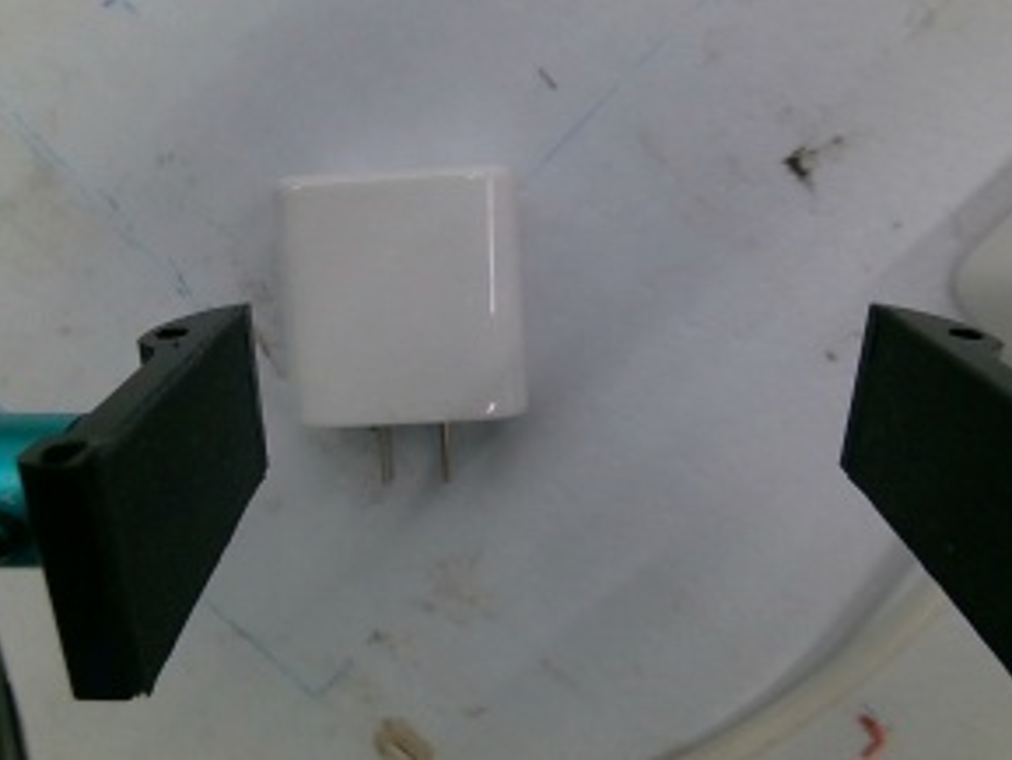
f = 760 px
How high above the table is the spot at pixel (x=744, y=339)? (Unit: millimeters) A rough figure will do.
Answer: 0 mm
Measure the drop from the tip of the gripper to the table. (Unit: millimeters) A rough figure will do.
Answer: 58 mm
